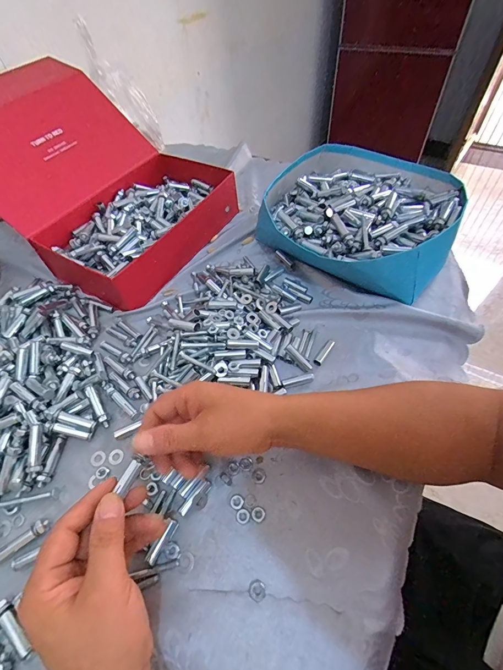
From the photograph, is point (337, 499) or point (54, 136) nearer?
point (337, 499)

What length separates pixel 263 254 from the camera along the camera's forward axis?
541 millimetres

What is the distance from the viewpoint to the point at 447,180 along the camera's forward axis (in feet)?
1.661

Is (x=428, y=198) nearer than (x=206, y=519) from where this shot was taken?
No

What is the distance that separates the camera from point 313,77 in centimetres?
164.3

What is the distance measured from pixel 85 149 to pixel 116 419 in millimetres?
468

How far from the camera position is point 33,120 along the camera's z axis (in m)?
0.514

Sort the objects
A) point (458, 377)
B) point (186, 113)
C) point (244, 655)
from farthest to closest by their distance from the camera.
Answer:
point (186, 113), point (458, 377), point (244, 655)

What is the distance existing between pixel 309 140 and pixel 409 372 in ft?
6.868

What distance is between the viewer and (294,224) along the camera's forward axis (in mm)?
454

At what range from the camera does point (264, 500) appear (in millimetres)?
323

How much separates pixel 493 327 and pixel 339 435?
1389 mm

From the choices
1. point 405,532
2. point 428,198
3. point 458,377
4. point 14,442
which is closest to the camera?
point 405,532

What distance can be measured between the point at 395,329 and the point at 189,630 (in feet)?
1.292

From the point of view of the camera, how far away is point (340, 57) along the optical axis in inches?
61.16

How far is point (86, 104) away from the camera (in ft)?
1.832

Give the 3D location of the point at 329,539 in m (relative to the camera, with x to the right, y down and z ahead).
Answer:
(0.074, 0.194, 0.303)

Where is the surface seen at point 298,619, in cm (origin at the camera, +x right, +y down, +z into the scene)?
(4.0, 24.0, 27.0)

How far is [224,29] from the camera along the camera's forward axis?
3.371 ft

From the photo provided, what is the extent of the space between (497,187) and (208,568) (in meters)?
2.886

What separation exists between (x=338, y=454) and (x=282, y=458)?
70mm

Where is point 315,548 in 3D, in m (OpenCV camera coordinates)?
(0.059, 0.199, 0.298)

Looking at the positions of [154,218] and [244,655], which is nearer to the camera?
[244,655]
